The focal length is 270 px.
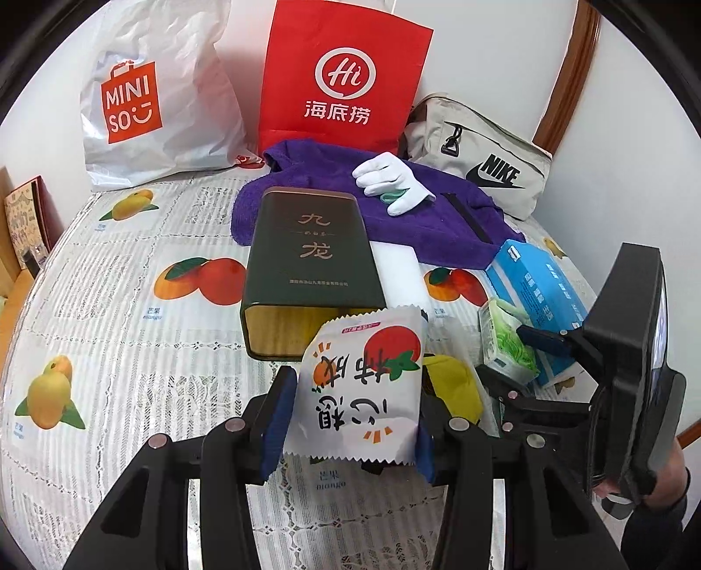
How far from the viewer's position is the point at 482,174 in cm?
39.9

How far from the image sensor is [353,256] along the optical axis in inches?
6.27

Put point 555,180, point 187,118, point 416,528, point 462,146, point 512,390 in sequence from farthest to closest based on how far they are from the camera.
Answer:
point 555,180 → point 462,146 → point 187,118 → point 512,390 → point 416,528

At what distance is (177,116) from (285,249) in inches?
9.70

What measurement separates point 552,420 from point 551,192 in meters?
0.74

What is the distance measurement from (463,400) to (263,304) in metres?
0.13

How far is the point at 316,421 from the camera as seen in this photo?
0.10 metres

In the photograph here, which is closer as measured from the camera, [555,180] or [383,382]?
[383,382]

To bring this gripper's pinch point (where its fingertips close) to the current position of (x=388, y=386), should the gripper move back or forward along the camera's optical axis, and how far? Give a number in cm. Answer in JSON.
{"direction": "back", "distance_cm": 3.9}

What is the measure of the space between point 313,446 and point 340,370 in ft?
0.11

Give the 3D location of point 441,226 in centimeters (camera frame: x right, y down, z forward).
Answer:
(12.6, -10.3, 33.1)

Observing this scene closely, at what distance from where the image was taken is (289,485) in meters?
0.12

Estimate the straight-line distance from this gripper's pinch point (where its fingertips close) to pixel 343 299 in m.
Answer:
0.04

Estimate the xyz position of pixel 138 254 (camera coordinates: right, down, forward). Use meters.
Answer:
(-0.199, -0.048, 0.199)

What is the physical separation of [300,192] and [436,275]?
15.9cm

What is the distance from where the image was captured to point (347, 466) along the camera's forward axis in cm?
13.7

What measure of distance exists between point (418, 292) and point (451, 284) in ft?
0.28

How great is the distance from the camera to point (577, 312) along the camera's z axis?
0.20m

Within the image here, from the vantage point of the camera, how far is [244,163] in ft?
1.12

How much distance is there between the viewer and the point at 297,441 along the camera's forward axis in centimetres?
10.5

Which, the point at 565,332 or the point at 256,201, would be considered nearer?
the point at 565,332

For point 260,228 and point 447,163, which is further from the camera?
point 447,163

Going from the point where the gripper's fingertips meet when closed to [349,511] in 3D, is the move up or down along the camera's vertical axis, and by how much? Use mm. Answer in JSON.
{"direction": "down", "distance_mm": 82}

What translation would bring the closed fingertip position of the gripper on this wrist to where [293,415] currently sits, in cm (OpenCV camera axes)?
(-2.4, 1.5, -1.8)

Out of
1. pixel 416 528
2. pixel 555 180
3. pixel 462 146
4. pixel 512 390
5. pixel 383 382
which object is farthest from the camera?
pixel 555 180

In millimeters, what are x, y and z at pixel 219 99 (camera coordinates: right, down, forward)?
(-159, -257, 236)

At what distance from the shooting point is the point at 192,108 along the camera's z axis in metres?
0.21
